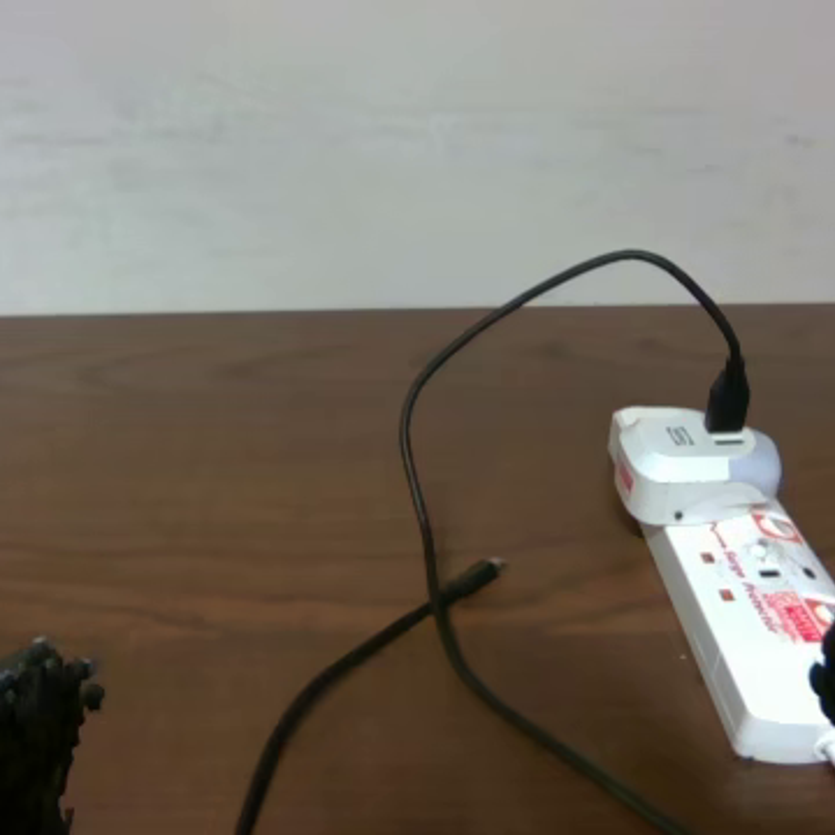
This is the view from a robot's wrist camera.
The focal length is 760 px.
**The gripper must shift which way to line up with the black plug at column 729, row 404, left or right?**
Right for the black plug at column 729, row 404.

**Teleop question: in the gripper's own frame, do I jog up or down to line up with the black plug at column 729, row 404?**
The gripper should go down.

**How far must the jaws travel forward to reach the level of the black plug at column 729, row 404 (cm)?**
The black plug at column 729, row 404 is 23.9 centimetres ahead.

